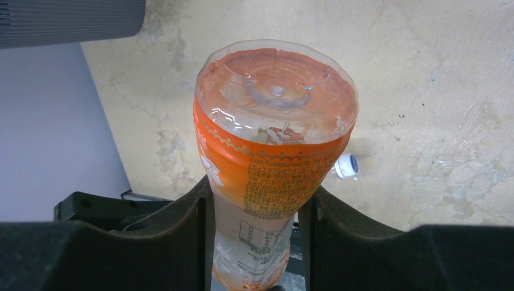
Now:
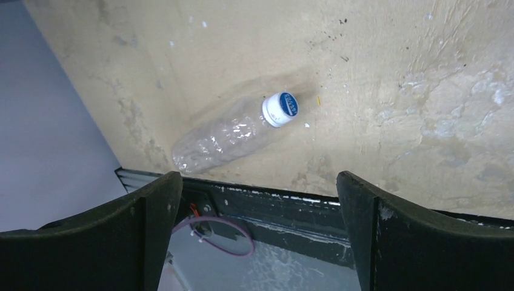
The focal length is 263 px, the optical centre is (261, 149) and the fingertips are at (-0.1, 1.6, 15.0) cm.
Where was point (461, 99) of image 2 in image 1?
[472, 176]
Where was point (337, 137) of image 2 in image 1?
[379, 190]
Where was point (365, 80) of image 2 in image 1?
[409, 155]
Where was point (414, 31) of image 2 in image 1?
[448, 132]
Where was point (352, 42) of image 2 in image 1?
[405, 129]
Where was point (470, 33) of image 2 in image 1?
[482, 140]
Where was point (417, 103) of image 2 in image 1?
[443, 175]
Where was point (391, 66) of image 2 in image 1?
[429, 149]
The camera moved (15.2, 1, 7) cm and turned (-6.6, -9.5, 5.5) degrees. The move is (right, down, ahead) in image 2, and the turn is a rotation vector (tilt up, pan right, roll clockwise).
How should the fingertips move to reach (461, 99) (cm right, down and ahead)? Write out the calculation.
Match in image 1: (472, 176)
Lens distortion: small
Without the rotation = (472, 176) rotated by (6.6, 9.5, -5.5) degrees = (556, 121)
Shift in x = 556 − 461 = 95 px
Pixels from centre = 556 − 261 = 295 px
Depth = (focal length × move right − pixels from centre × move ahead) / shift = (263 × 15.2 − 295 × 7) / 95 = (3997.6 − 2065) / 95 = 1932.6 / 95 = 20.3 cm
Right of the camera ≈ 15.7 cm
Down from the camera ≈ -3.9 cm
From the fingertips = (right, down, depth) − fingertips = (15.7, -3.9, 20.3) − (-0.1, 1.6, 15.0) = (15.8, -5.5, 5.3) cm
Between the fingers? no
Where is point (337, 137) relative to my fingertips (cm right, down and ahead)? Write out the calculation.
Match in image 1: (379, 190)
Lens distortion: small
Without the rotation = (379, 190) rotated by (6.6, 9.5, -5.5) degrees = (437, 147)
Shift in x = 437 − 337 = 100 px
Pixels from centre = 437 − 261 = 176 px
Depth = (focal length × move right − pixels from centre × move ahead) / shift = (263 × 15.2 − 176 × 7) / 100 = (3997.6 − 1232) / 100 = 2765.6 / 100 = 27.7 cm
Right of the camera = (x − centre x) × depth / focal length = (337 − 261) × 27.7 / 263 = 8.0 cm
Down from the camera = (y − centre y) × depth / focal length = (137 − 149) × 27.7 / 263 = -1.3 cm
From the fingertips = (right, down, depth) − fingertips = (8.0, -1.3, 27.7) − (-0.1, 1.6, 15.0) = (8.1, -2.9, 12.7) cm
Between the fingers? no
